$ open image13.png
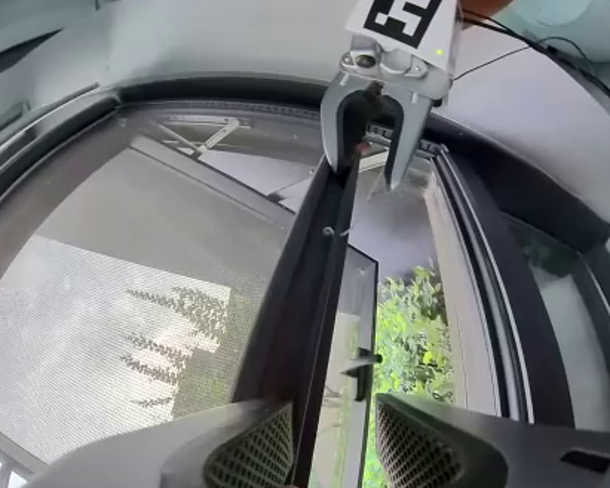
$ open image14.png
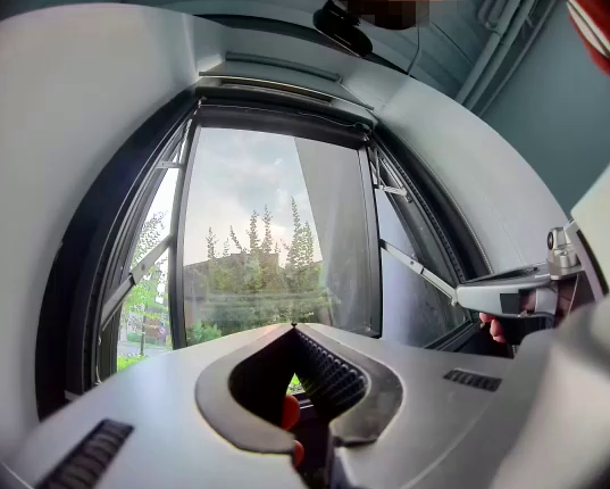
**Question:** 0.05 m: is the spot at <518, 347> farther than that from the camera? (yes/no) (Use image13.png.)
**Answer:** yes

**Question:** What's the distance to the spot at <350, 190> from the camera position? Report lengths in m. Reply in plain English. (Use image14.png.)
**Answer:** That's 0.641 m.

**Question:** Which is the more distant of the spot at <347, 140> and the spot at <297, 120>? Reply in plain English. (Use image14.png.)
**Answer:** The spot at <347, 140>, by depth.

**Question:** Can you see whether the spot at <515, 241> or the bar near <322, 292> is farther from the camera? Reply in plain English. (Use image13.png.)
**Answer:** The farther one is the spot at <515, 241>.

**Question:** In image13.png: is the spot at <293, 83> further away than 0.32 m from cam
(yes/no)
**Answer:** yes

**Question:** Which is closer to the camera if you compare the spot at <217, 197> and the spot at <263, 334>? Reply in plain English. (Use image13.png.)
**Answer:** The spot at <263, 334> is nearer the lens.

